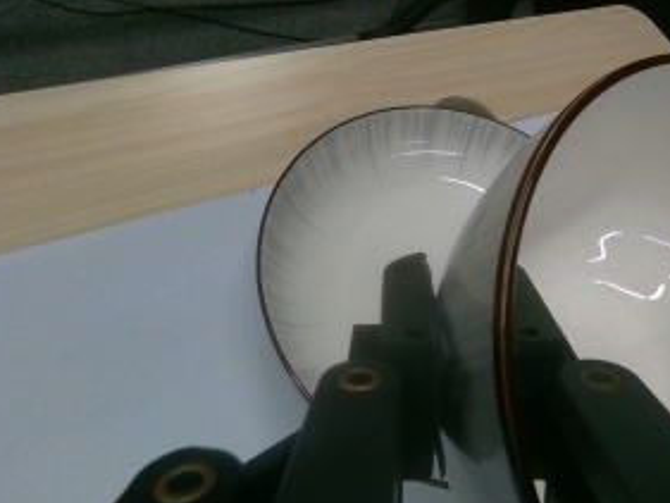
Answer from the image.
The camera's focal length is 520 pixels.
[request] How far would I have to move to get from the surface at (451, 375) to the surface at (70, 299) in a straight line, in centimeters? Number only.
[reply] 19
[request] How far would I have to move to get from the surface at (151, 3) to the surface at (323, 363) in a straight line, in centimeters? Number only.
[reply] 132
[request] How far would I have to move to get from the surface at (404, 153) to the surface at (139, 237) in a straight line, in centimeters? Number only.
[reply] 13
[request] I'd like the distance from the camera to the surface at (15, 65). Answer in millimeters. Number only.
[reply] 1157
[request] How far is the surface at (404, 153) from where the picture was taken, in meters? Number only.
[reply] 0.26
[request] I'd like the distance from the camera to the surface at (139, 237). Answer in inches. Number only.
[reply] 9
